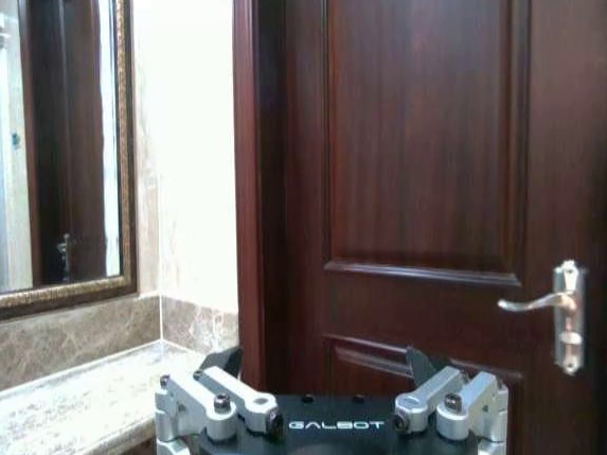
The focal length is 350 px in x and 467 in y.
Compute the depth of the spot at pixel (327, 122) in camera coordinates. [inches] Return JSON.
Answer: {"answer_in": 34.7}
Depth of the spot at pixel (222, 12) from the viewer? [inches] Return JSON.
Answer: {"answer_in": 38.5}
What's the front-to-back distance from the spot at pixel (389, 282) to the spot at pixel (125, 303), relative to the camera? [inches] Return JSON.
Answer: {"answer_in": 10.3}
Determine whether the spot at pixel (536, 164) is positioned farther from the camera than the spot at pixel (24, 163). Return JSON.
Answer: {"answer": false}
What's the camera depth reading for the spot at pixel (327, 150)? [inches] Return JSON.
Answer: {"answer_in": 34.7}
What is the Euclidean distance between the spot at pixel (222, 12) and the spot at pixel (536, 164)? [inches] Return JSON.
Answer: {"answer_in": 32.4}
